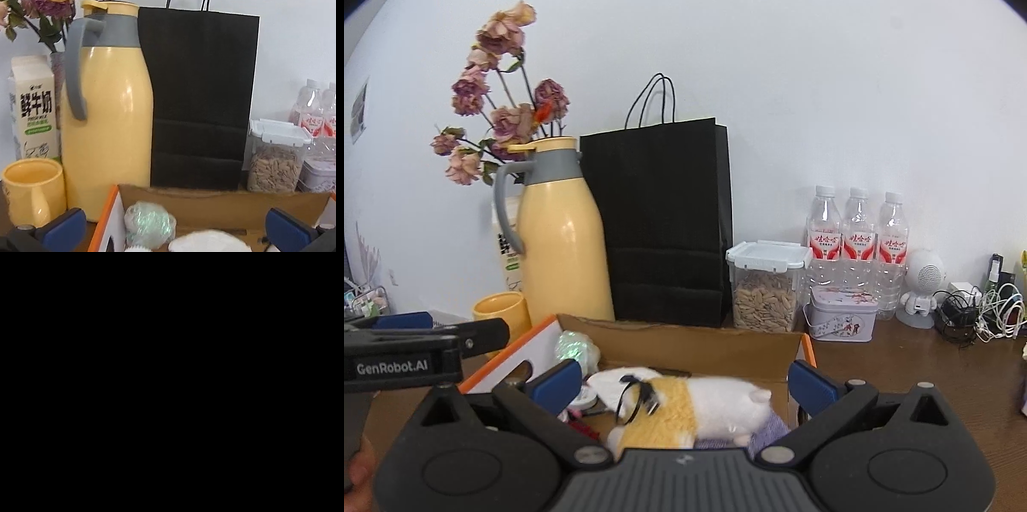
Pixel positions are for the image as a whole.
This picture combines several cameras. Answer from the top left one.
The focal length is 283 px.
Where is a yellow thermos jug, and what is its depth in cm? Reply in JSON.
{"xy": [106, 114], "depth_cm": 35.4}
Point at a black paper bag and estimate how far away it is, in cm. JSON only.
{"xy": [201, 99], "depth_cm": 49.3}
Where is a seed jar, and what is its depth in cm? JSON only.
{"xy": [274, 160], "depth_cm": 49.9}
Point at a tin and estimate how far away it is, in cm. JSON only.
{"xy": [325, 181], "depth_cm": 50.5}
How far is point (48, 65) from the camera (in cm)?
45.8
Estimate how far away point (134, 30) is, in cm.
37.0
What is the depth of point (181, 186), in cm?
53.5
